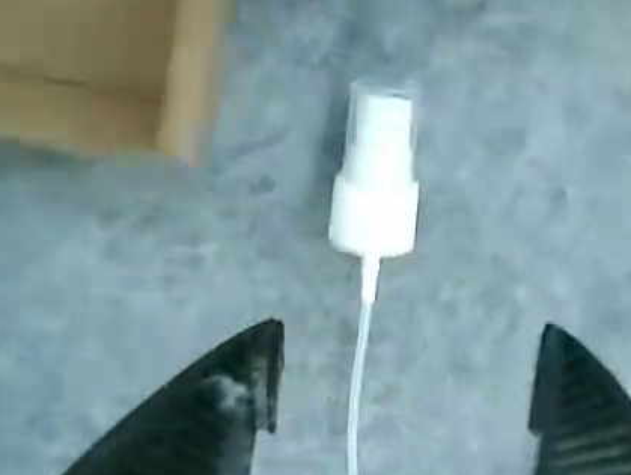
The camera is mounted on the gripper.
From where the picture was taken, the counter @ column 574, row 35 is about 7 inches away.
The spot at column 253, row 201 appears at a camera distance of 7 inches.
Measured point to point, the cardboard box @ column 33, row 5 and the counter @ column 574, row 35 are 5 inches apart.
